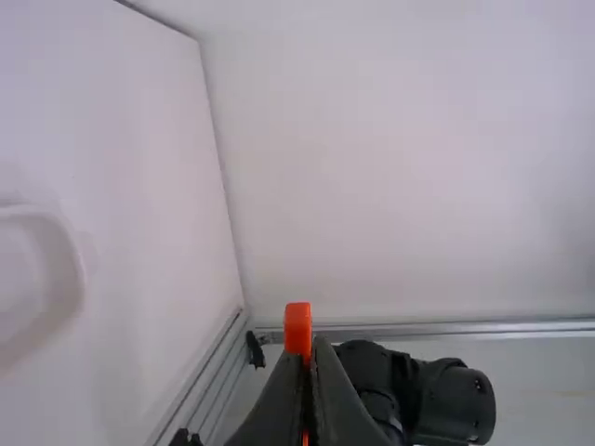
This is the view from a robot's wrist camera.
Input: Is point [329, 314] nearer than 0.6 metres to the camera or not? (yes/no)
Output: no
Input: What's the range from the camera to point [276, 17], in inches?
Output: 31.5 inches
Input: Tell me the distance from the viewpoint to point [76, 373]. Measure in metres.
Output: 0.440 metres
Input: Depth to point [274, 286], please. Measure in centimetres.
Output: 101.2 centimetres
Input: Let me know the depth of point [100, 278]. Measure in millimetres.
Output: 493 millimetres
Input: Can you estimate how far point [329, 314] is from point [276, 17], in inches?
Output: 29.6 inches
